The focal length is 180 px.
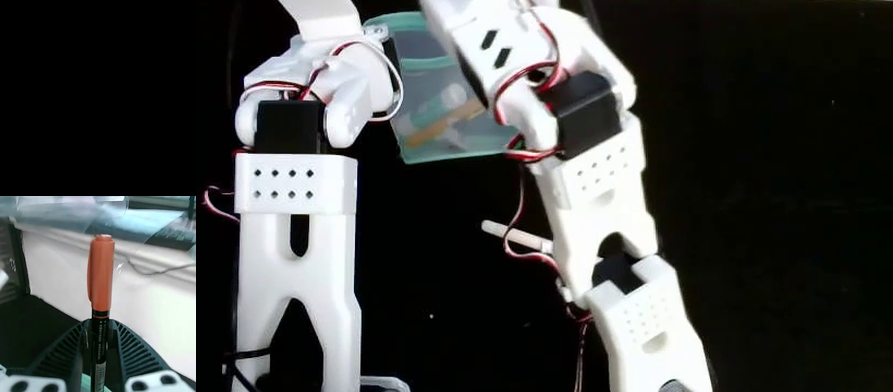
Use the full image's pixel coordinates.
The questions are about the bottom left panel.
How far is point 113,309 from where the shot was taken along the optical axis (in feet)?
1.553

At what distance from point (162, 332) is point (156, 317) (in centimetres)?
4.0

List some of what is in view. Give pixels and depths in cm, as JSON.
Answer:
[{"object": "pen", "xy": [100, 274], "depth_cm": 11.1}]

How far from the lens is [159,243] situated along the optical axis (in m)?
0.326

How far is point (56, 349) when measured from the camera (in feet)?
0.327

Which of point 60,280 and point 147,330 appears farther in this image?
point 60,280

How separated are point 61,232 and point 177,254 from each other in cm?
25.2

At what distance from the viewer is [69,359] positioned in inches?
3.66

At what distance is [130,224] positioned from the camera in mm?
371

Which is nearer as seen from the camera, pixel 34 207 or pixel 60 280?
pixel 34 207

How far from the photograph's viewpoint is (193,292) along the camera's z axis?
0.311m

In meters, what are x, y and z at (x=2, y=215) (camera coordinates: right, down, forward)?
(-0.222, -0.186, 0.454)

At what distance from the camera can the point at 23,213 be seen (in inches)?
17.28

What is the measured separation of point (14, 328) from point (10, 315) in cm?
6.6

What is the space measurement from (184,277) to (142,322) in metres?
0.167

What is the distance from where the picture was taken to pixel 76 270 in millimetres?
498

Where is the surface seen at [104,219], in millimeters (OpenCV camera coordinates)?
(13, -155, 387)

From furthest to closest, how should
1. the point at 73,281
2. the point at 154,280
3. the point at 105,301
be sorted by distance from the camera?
1. the point at 73,281
2. the point at 154,280
3. the point at 105,301
